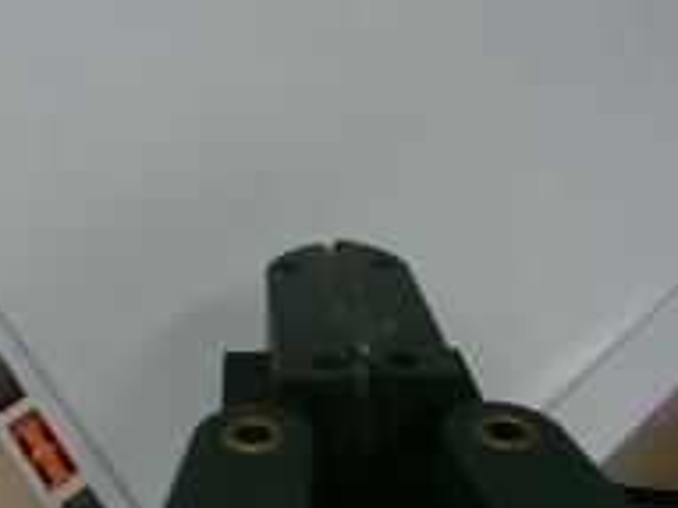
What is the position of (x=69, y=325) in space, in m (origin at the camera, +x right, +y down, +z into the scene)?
(-0.042, 0.011, 0.116)

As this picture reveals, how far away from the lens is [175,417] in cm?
10.7

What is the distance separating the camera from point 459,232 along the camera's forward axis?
13.0 centimetres

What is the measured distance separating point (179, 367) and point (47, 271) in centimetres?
3.0

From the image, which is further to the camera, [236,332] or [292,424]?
[236,332]

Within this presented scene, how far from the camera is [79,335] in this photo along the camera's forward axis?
11.5cm

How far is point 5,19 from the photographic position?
0.167 metres

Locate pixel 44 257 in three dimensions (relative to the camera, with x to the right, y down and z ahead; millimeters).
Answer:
(-49, 1, 124)

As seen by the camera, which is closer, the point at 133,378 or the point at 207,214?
the point at 133,378

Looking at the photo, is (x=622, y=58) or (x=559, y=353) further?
(x=622, y=58)

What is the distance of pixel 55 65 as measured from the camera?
156 mm

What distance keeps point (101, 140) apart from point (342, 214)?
0.165ft

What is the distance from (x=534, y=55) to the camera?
6.26 inches

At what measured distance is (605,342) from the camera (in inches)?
4.54

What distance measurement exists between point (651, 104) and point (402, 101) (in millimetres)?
46

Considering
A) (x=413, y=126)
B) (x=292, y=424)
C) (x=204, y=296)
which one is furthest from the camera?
(x=413, y=126)

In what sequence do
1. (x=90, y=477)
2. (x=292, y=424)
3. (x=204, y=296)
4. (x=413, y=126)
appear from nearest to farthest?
1. (x=292, y=424)
2. (x=90, y=477)
3. (x=204, y=296)
4. (x=413, y=126)

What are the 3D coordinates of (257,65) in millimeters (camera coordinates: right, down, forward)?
(-17, -39, 157)

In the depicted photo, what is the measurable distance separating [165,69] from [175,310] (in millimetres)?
61

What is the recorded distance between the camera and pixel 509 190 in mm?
136

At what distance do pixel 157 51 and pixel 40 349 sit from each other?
0.243 feet

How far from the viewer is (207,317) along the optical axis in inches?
4.50
